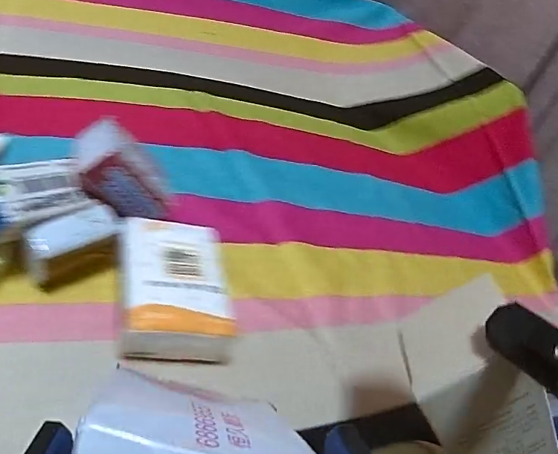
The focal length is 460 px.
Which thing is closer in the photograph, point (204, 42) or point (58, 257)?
point (58, 257)

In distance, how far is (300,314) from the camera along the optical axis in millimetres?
270

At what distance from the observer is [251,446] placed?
0.342 ft

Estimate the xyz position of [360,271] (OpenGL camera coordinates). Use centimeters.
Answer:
(6.0, -3.1, -33.2)

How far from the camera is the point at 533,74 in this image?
0.65 meters

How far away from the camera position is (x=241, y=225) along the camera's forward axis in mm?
308

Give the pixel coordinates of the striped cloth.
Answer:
[75,31]

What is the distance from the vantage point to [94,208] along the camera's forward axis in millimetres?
220

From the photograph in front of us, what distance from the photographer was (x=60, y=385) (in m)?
0.17

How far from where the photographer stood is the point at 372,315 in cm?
30.1

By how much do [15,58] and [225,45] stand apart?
0.26 metres

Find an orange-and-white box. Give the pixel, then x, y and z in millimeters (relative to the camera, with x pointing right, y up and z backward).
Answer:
[175,288], at (-47, -28, -205)

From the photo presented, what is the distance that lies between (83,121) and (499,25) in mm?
652

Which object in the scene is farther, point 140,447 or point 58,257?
point 58,257

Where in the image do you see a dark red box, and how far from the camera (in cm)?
(120, 173), 22.9 cm

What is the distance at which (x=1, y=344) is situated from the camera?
0.567 ft

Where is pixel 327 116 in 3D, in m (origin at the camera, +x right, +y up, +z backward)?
(0.061, 0.134, -0.544)

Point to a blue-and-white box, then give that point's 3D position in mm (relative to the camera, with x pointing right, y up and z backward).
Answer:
(23, 195), at (-118, 19, -191)

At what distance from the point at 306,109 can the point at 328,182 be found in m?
0.15

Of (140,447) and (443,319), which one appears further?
(443,319)

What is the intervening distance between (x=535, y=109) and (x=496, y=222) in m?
0.33
